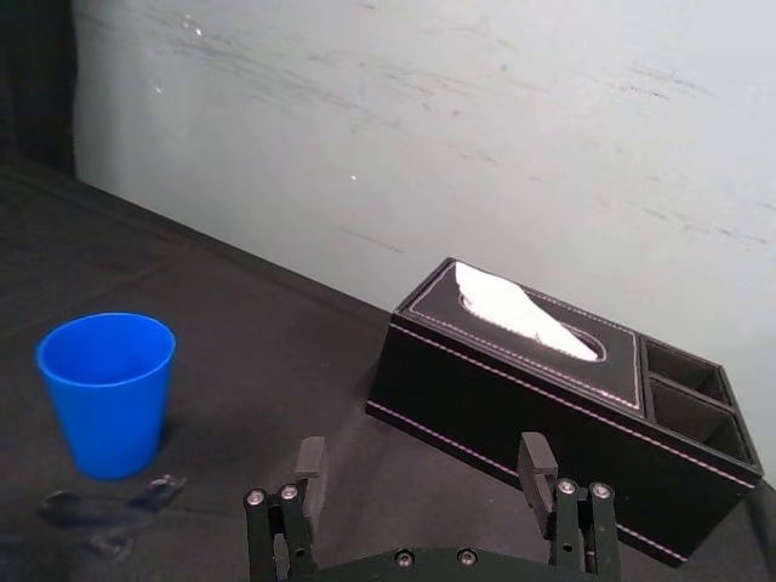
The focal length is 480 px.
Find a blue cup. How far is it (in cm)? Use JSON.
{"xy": [103, 363], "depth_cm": 28.5}
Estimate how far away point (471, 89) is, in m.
0.632
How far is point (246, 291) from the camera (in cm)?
48.0
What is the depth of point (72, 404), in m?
0.236
